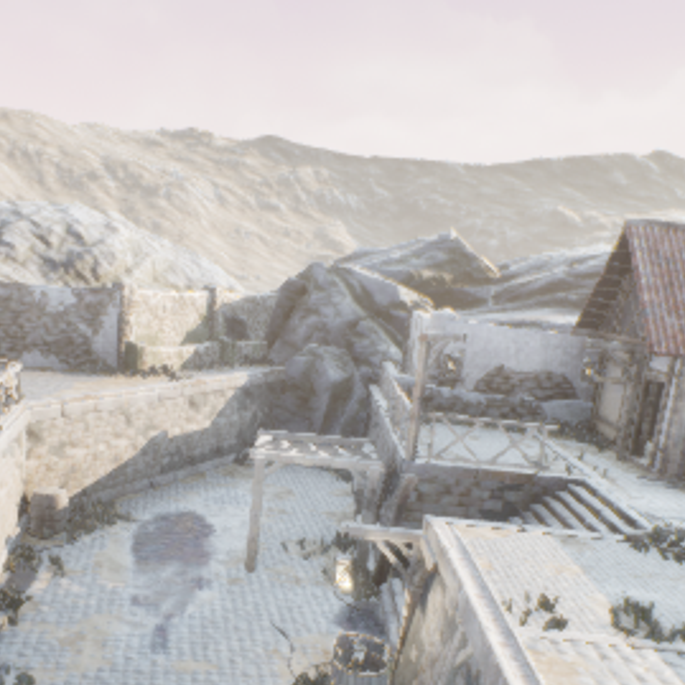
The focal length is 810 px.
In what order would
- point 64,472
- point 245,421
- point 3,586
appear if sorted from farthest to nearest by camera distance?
point 245,421
point 64,472
point 3,586

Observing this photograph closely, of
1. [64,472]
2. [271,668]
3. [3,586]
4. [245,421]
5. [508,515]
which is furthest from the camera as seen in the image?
[245,421]

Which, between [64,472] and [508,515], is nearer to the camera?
[508,515]

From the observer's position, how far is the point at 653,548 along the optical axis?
14.4m

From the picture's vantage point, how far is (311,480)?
1175 inches

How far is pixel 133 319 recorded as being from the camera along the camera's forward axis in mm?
29779

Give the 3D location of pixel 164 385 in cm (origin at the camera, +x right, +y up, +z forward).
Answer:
(-601, -152, 2665)

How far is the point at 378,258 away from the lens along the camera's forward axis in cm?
4339

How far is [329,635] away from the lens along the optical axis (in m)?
16.6

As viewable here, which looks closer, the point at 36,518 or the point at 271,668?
the point at 271,668

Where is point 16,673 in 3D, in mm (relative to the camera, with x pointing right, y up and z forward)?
(-5829, -5905, 13252)

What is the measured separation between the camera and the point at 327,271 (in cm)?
3760

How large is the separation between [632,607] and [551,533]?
139 inches

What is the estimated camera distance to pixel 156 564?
1945 cm

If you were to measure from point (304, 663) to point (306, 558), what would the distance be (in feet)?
19.5

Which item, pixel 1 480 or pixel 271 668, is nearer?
pixel 271 668

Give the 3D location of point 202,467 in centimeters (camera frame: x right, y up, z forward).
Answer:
(-522, -466, 2919)

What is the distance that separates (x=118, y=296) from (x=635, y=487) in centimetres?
1863

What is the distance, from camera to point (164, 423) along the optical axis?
26.8 metres

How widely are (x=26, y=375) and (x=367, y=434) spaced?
40.8 feet

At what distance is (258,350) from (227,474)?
30.8 ft

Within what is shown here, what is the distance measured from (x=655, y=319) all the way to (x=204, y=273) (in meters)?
28.5

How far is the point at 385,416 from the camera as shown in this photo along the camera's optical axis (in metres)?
25.3
